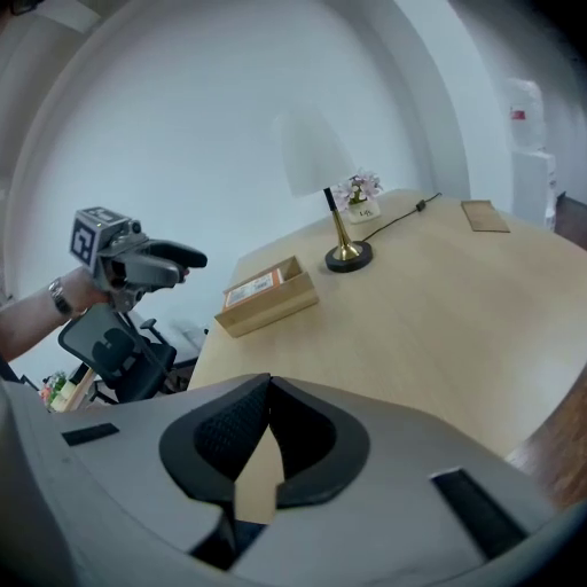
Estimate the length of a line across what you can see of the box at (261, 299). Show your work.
True size: about 22.6 cm
Opposite edges: (218, 320), (309, 277)
Apparent size = sqrt((309 - 218)^2 + (320 - 277)^2) = 101 px
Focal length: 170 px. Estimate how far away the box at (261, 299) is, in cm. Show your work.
Distance = focal length * true size / apparent size = 170 * 22.6 / 101 = 38.0 cm
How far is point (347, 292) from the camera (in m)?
0.371
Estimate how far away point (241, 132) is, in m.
0.693
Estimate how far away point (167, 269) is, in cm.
17.4
